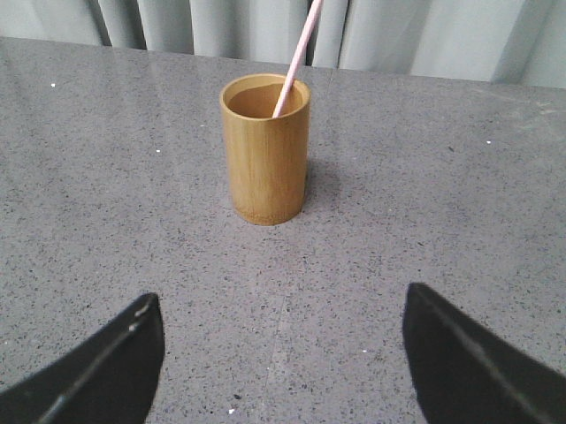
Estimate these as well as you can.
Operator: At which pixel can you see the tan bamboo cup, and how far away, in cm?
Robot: (266, 150), 37.6 cm
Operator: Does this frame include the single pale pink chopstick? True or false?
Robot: True
